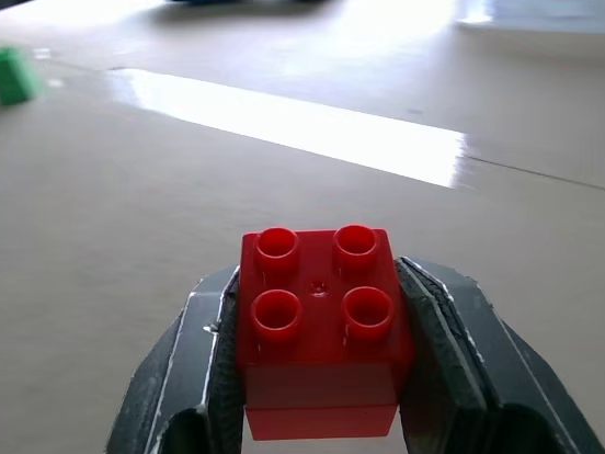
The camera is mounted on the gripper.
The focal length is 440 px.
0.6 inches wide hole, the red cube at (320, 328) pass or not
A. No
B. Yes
A
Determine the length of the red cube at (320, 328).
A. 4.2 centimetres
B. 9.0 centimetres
A
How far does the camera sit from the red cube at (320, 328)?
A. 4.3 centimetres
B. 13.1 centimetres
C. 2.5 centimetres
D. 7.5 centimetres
D
